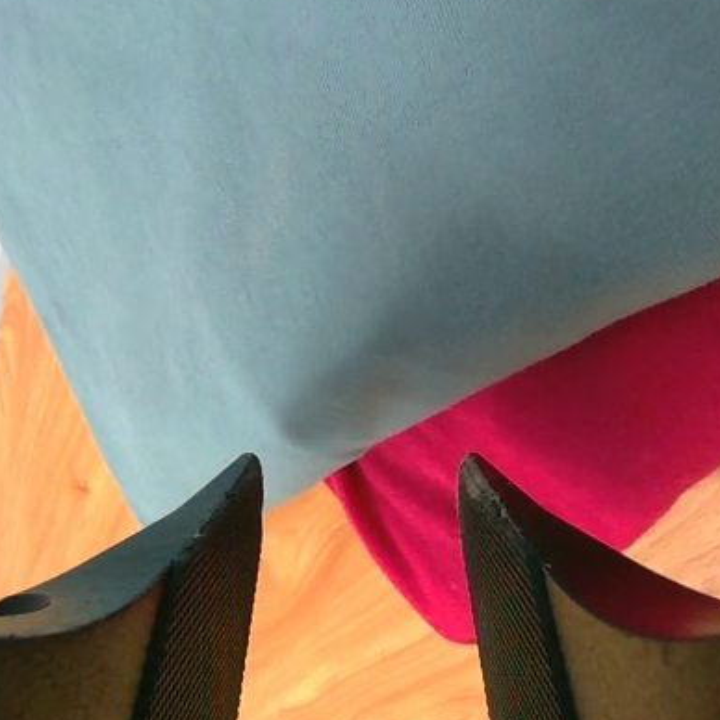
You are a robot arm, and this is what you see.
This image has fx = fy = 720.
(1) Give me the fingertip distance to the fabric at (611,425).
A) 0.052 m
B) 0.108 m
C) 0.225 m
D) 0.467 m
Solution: A
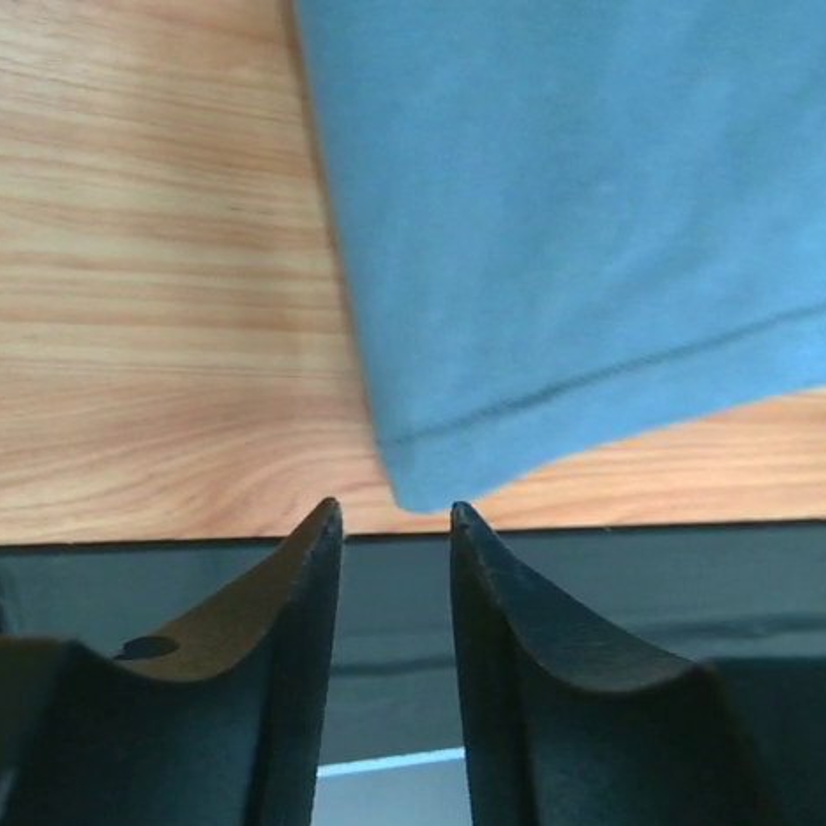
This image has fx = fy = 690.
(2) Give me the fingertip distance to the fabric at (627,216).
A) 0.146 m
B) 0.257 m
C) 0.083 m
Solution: C
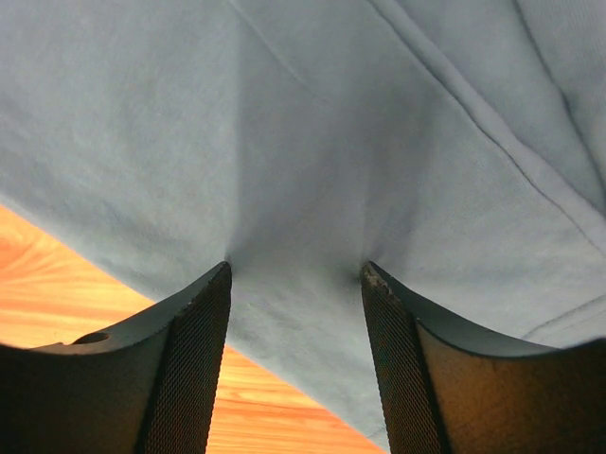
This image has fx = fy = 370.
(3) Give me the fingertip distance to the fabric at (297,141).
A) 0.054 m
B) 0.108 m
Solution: A
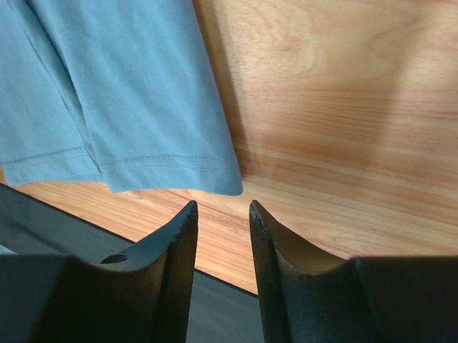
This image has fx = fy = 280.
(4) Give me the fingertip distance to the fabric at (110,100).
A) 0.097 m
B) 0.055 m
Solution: A
